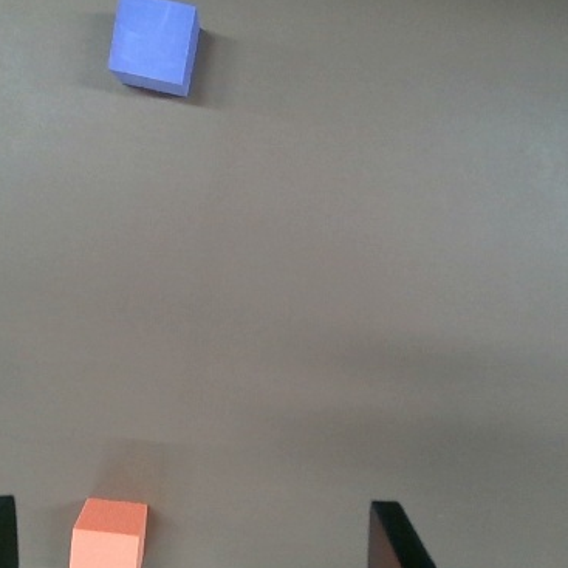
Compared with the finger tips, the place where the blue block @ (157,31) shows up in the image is higher.
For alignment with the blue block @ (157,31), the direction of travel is left.
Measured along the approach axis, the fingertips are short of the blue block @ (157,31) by 326 millimeters.
